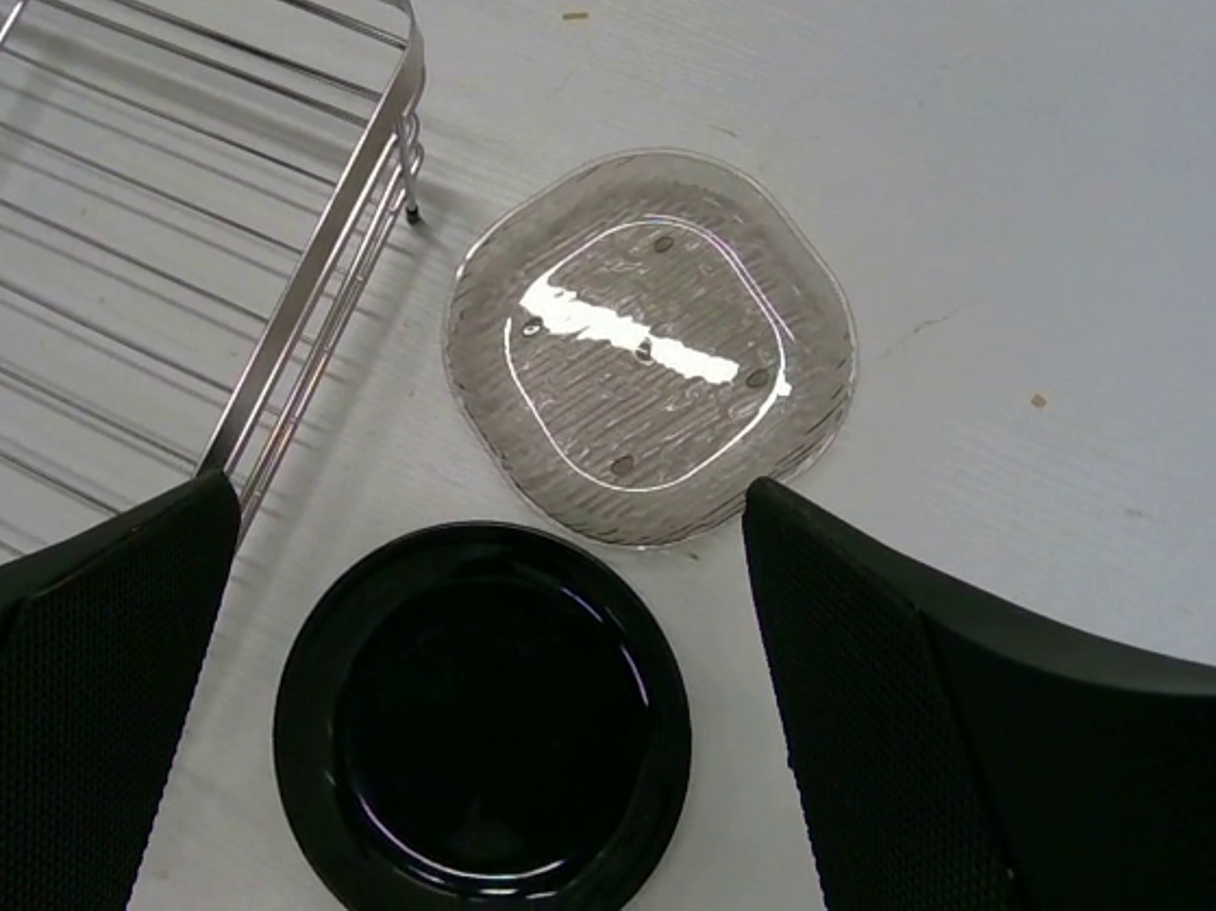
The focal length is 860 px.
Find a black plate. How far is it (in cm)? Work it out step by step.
Location: (481, 716)
Opposite edges: (275, 716), (688, 716)
Size in pixels = 688 - 275 = 413 px
Real size ~ 14.9 cm
Distance = focal length * real size / size in pixels = 860 * 14.9 / 413 = 31.0 cm
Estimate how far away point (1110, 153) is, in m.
0.334
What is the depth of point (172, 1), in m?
0.385
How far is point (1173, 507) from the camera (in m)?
0.310
